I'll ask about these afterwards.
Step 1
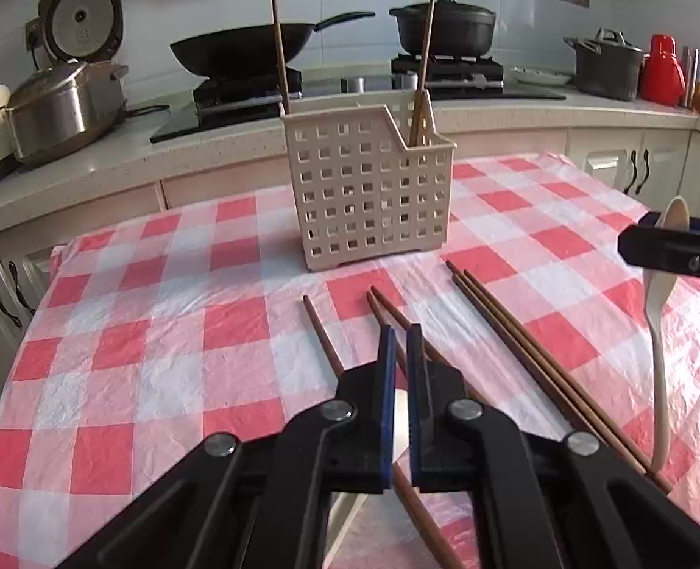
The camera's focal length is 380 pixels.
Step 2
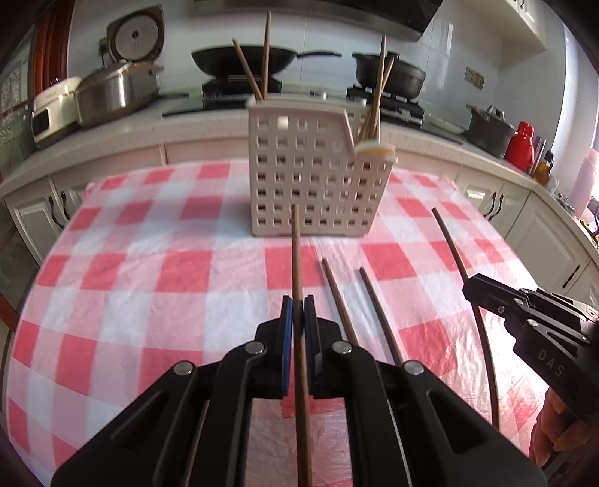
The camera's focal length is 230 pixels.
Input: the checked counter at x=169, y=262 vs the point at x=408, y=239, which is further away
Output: point at x=408, y=239
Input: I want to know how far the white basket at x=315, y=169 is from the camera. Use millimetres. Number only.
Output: 209
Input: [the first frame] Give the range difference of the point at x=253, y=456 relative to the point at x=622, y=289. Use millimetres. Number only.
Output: -209
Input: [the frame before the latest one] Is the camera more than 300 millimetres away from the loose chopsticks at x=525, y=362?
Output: no
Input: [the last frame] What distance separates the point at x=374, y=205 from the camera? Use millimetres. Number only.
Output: 245
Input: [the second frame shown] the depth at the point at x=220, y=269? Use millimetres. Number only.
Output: 222
